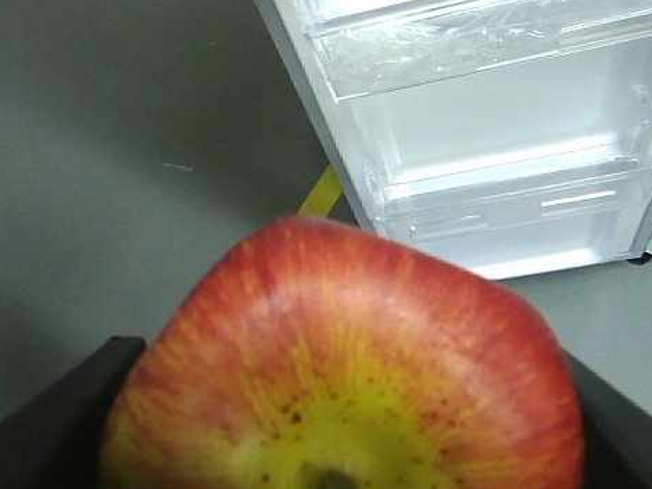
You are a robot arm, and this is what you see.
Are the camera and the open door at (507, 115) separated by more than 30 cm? Yes.
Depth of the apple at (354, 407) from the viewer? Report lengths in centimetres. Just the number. 9.2
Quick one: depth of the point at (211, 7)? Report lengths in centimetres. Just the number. 152.3
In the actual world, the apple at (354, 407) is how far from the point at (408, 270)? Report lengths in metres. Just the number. 0.021
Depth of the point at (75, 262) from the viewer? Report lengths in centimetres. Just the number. 134.3
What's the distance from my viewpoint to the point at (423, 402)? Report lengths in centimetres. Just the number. 9.1
